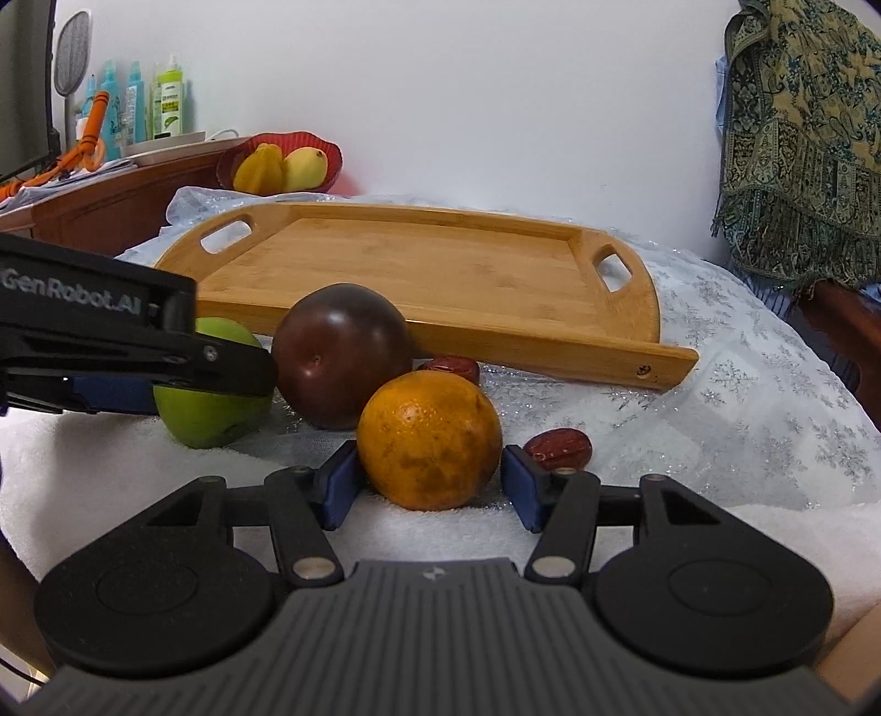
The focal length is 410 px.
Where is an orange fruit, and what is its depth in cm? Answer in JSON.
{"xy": [429, 433], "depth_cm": 13.1}
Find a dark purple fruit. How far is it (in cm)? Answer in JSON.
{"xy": [341, 344], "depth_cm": 16.0}
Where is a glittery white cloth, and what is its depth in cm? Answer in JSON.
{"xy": [760, 431], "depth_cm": 18.3}
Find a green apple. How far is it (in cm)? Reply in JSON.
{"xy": [203, 421], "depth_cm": 14.5}
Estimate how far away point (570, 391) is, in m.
0.21
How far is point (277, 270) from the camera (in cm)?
30.6
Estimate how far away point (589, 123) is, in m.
0.61
